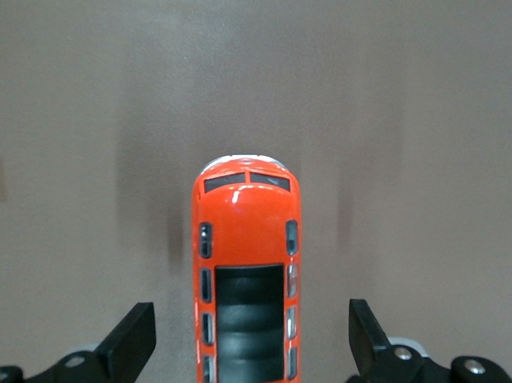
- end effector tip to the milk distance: no milk in view
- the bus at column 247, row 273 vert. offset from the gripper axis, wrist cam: 3.0 centimetres up
